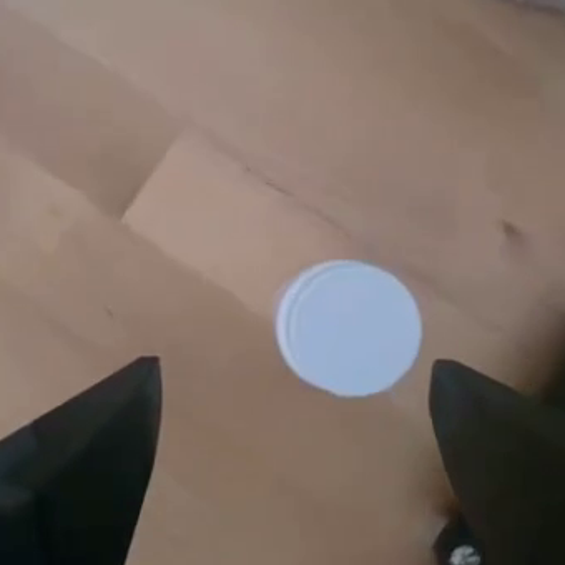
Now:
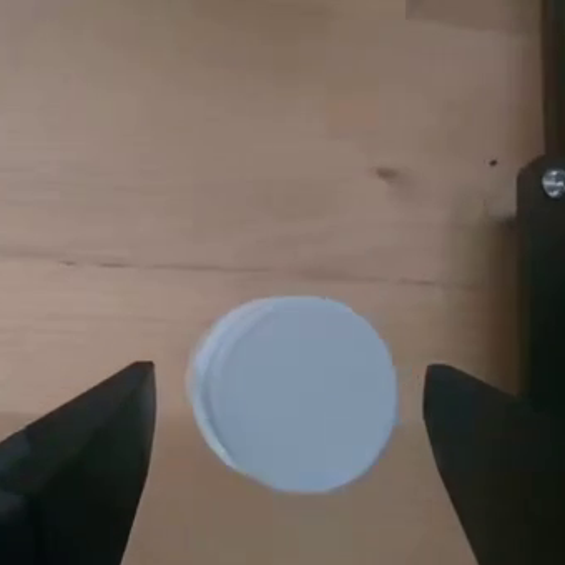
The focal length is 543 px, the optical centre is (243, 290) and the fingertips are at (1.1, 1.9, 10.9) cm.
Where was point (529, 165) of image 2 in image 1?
out of view
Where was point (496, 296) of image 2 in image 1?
[536, 367]
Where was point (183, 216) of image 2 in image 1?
[344, 181]
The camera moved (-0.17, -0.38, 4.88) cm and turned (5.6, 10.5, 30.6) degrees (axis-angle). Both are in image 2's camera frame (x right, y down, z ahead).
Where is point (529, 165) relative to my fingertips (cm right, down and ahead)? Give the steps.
Same point in image 1: out of view, so can't triangulate
Depth: about 16.7 cm
Right of the camera = (x - centre x) * depth / focal length = (529 - 243) * 16.7 / 543 = 8.8 cm
Down from the camera = (y - centre y) * depth / focal length = (165 - 290) * 16.7 / 543 = -3.8 cm
From the fingertips = (right, down, depth) - fingertips = (8.8, -3.8, 16.7) - (1.1, 1.9, 10.9) = (7.7, -5.7, 5.8) cm
Between the fingers? no
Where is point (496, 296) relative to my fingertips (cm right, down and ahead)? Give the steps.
Same point in image 1: (536, 367)
Lens distortion: small
Corrected for the turn = (536, 367) rotated by (-5.6, -10.5, -30.6) degrees = (434, 287)
Parallax in x = 434 - 496 = -62 px
Pixels from centre = 434 - 243 = 191 px
Depth = (focal length * move right - pixels from centre * move ahead) / parallax = (543 * (-0.17) - 191 * 4.88) / (-62) = (-92.31 - 932.08) / (-62) = -1024.39 / (-62) = 16.5 cm
Right of the camera = (x - centre x) * depth / focal length = (496 - 243) * 16.5 / 543 = 7.7 cm
Down from the camera = (y - centre y) * depth / focal length = (296 - 290) * 16.5 / 543 = 0.2 cm
From the fingertips = (right, down, depth) - fingertips = (7.7, 0.2, 16.5) - (1.1, 1.9, 10.9) = (6.6, -1.7, 5.6) cm
Between the fingers? no
